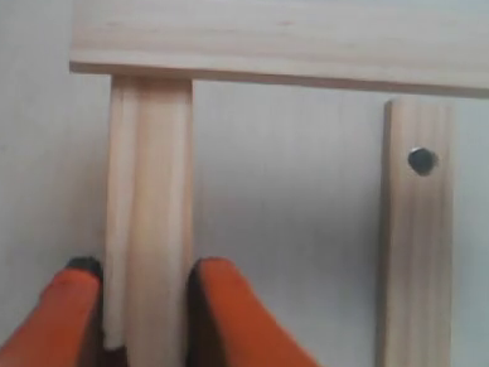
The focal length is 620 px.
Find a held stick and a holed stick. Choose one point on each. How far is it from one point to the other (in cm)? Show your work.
Held stick: pixel (151, 178), depth ≈ 10.7 cm
Holed stick: pixel (415, 241), depth ≈ 17.7 cm
Difference across the image ≈ 7.8 cm
Depth difference = 17.7 - 10.7 = 7.0 cm
Straight-line distance = sqrt(difference across the image^2 + depth difference^2) = sqrt(7.8^2 + 7.0^2) = 10.5 cm
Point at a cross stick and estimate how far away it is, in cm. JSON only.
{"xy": [306, 46], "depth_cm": 10.5}
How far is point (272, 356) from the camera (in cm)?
7.7
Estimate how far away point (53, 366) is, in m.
0.08
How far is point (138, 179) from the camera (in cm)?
10.7
